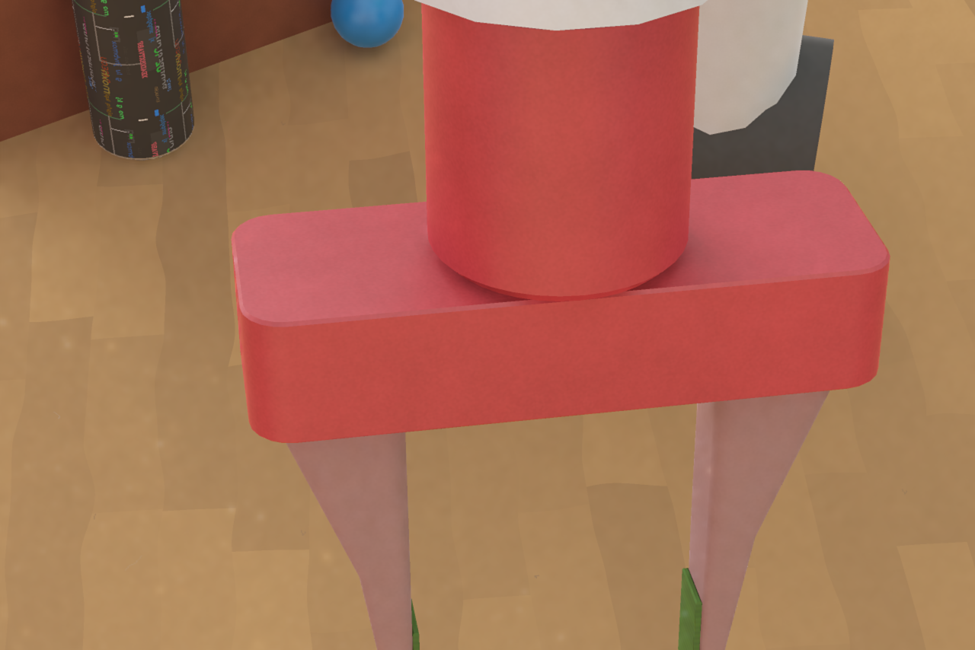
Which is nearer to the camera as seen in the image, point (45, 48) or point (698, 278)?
point (698, 278)

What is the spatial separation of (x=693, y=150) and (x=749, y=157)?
25mm

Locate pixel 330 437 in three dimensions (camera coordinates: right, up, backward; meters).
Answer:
(-0.033, -0.023, -0.440)

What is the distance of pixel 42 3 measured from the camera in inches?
41.70

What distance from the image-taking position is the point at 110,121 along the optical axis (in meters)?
1.074

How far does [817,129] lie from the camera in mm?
938

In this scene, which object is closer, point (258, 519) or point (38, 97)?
point (258, 519)

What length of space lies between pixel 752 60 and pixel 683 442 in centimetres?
18.1

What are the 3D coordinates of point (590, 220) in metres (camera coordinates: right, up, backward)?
(0.020, 0.021, -0.418)

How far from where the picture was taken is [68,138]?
1.106 metres

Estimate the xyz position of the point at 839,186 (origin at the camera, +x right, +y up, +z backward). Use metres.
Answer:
(0.079, 0.031, -0.472)

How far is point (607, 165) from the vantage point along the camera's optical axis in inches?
16.25

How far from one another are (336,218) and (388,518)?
0.068 m

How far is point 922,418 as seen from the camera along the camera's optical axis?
98.4 cm

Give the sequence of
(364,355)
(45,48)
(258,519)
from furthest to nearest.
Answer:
(45,48) → (258,519) → (364,355)

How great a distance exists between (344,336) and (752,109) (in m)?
0.537

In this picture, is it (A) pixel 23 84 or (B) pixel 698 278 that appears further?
(A) pixel 23 84

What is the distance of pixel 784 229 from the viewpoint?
0.456m

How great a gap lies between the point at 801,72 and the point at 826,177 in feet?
1.574

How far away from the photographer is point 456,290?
435mm

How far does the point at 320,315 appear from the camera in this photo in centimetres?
42.7

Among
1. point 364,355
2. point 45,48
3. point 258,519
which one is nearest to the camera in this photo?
point 364,355

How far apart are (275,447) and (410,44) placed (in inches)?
11.55
